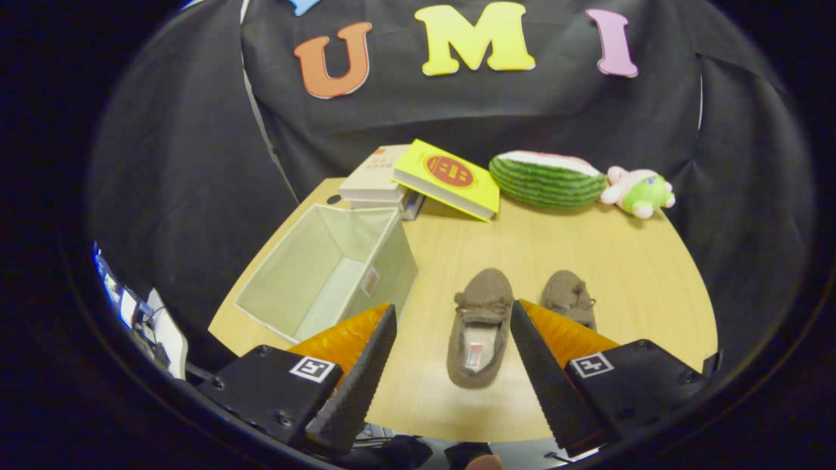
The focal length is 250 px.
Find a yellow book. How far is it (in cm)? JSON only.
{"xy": [433, 172], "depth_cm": 57.0}
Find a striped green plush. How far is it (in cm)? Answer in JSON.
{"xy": [549, 185], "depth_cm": 51.8}
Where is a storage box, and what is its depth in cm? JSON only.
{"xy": [336, 269], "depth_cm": 46.9}
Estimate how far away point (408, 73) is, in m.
0.65
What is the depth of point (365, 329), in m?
0.10
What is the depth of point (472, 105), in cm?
69.9
